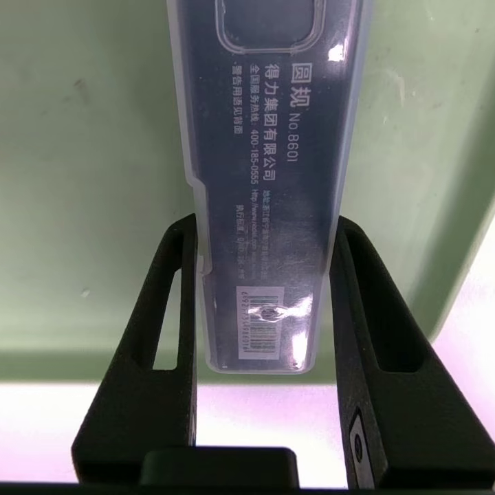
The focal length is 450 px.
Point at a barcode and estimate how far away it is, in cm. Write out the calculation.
Position in the image: (260, 300)
Opposite edges: (237, 323), (280, 323)
Span in the image = 280 - 237 = 43 px
True span ~ 1.2 cm
Depth = focal length * true span / span in the image = 450 * 1.2 / 43 = 12.6 cm
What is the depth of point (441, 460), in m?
0.061
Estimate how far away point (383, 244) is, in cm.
14.3
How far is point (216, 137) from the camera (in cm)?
9.1
